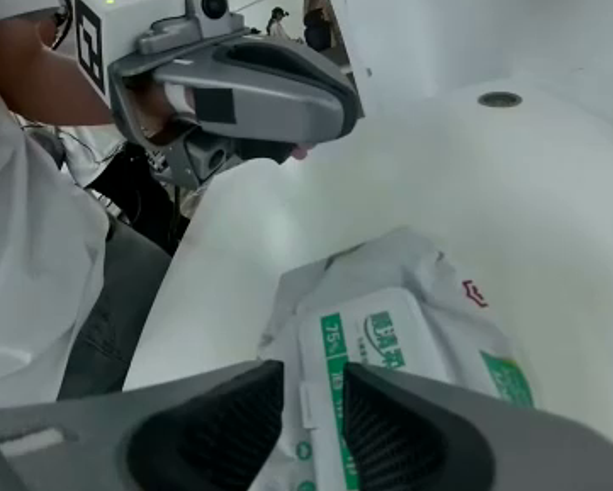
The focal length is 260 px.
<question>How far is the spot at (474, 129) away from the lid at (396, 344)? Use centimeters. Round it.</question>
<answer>Close to 30 cm.</answer>
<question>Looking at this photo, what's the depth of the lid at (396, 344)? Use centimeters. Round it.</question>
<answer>Estimated at 11 cm.</answer>
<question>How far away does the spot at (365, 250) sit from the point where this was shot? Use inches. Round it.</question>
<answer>I'd say 6 in.</answer>
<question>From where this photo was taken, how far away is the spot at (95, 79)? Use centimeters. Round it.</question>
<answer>The camera is 12 cm from the spot at (95, 79).</answer>
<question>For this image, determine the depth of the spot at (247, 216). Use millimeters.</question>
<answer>Looks like 334 mm.</answer>
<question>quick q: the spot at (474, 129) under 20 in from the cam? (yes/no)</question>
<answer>yes</answer>
